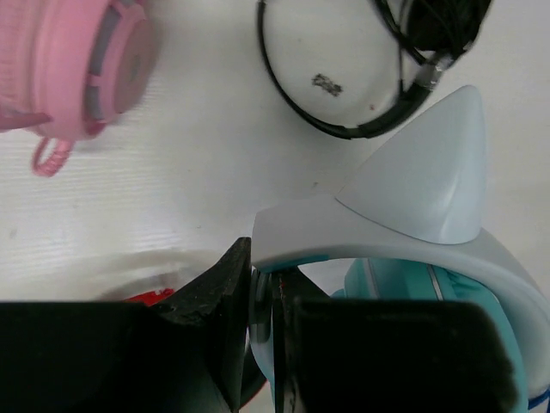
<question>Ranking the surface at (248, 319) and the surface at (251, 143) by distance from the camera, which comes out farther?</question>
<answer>surface at (251, 143)</answer>
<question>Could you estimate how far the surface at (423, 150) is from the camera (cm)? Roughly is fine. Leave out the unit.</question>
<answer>10</answer>
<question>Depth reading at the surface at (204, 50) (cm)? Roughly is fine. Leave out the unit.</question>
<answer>25</answer>
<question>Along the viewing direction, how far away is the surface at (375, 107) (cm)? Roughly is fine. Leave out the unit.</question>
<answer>30</answer>
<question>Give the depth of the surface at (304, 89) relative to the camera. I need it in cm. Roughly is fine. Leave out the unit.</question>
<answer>28</answer>
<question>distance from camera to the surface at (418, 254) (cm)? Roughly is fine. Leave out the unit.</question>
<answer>10</answer>
